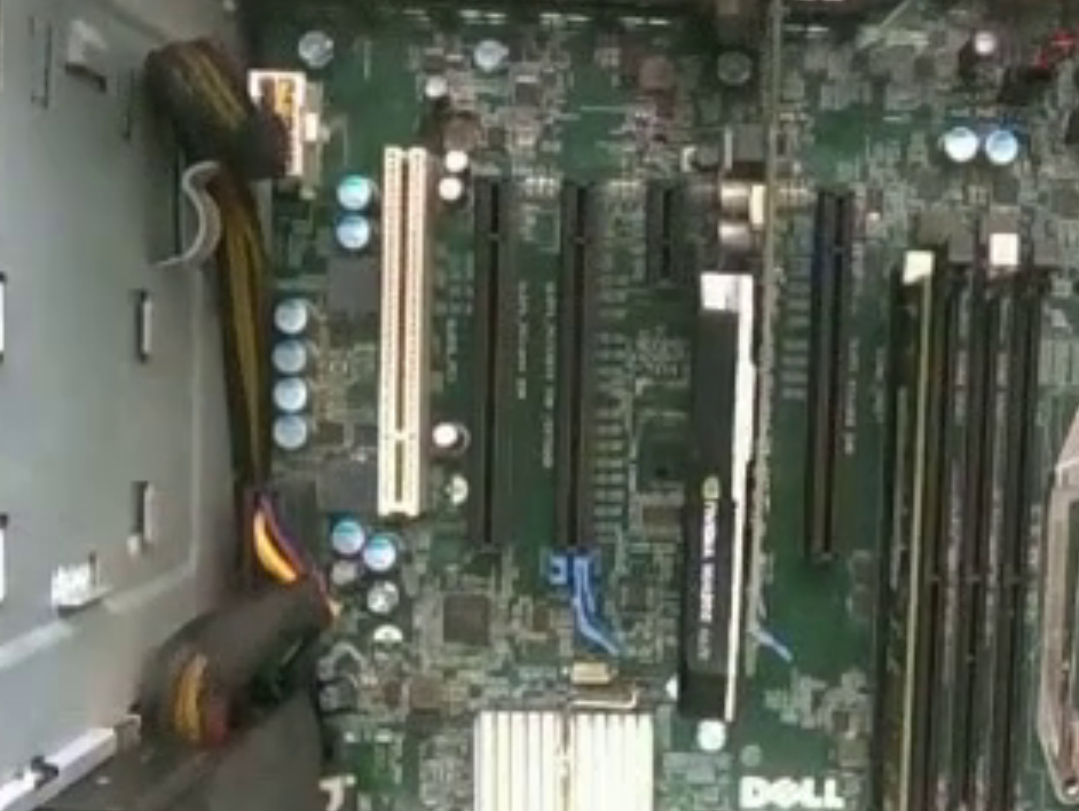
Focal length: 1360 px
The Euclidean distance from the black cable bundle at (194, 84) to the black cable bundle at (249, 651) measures 11.0 centimetres.
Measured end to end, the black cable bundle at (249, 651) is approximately 4.2 centimetres.
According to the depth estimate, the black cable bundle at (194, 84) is 25.4 centimetres from the camera.
